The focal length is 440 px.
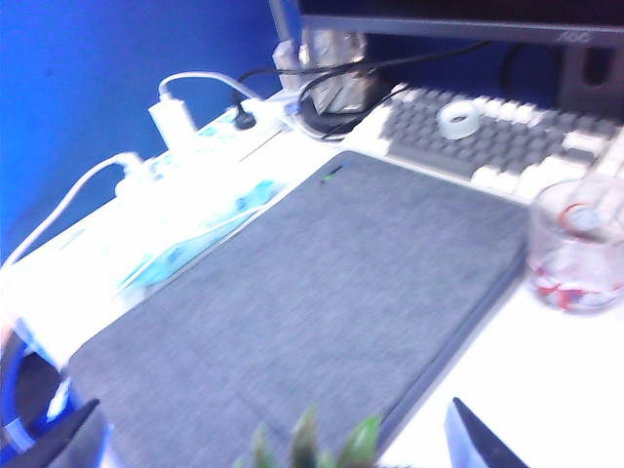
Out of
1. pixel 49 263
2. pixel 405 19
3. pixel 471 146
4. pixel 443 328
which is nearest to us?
pixel 443 328

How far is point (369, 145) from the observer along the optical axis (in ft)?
1.877

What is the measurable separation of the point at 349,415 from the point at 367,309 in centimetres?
9.7

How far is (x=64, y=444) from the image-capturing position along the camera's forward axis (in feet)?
0.258

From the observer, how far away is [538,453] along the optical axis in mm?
302

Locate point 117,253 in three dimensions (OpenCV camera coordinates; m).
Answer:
(-0.223, 0.024, 0.495)

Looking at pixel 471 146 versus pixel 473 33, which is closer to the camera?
pixel 473 33

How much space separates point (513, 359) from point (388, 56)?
0.447m

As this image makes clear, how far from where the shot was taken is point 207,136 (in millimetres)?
690

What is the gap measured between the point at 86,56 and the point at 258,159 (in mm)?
263

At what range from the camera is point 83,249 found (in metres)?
0.598

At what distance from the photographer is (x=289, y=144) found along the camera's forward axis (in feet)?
2.252

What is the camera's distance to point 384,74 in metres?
0.642

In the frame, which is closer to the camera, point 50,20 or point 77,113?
point 50,20

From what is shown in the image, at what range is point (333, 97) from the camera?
640 millimetres

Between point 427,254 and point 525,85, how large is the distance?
0.297 m

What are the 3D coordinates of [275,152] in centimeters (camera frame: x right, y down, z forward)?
(-6.5, -12.2, 67.8)

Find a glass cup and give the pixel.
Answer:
(576, 244)

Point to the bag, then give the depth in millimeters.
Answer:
(303, 292), 426 millimeters
